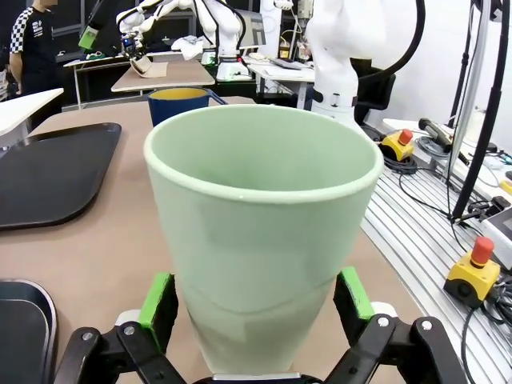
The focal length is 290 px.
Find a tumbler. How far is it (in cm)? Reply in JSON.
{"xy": [260, 232], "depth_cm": 7.4}
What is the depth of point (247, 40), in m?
2.25
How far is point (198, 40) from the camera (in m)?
3.17
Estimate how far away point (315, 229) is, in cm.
7.7
